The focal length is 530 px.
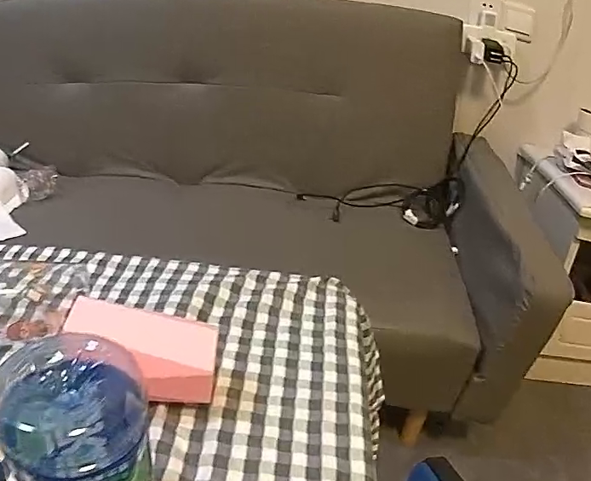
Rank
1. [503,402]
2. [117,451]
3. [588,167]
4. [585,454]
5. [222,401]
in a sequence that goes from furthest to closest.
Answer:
[588,167] > [585,454] > [503,402] > [222,401] > [117,451]

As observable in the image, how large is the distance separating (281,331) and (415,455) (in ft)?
2.16

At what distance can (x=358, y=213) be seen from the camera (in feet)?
3.66

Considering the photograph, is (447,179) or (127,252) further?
(447,179)

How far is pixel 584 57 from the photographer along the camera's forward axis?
1.15 metres

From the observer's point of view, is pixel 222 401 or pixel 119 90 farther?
pixel 119 90

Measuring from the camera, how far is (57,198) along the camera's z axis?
1.05 m

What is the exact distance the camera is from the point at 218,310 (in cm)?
42.9

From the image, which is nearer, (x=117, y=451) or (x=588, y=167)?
(x=117, y=451)

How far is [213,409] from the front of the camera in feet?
1.09

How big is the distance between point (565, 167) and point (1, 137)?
1362 millimetres

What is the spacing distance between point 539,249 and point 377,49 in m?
0.56

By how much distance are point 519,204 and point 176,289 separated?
0.73m

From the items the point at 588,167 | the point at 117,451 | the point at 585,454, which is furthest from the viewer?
the point at 588,167

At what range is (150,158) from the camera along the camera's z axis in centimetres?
118.0

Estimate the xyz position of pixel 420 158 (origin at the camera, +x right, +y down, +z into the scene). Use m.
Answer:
(0.282, -0.187, 1.155)

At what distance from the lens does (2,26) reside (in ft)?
3.60

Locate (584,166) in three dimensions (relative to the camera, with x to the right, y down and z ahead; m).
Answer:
(0.668, -0.186, 1.074)

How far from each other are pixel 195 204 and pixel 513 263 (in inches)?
24.91

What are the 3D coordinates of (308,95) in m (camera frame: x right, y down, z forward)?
(0.035, -0.317, 1.129)

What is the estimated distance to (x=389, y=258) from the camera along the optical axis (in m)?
0.97

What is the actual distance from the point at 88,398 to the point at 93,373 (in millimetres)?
15

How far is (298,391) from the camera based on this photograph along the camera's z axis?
0.36 metres
